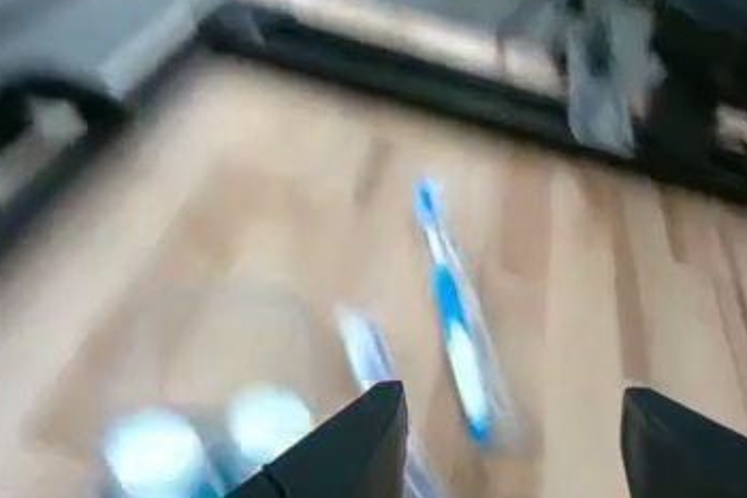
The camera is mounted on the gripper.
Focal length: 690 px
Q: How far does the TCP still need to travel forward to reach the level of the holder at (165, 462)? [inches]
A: Around 2.2 in.
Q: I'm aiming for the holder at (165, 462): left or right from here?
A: Left.
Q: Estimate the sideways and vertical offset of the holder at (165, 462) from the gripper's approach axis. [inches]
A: Left 3.3 in; down 1.8 in.
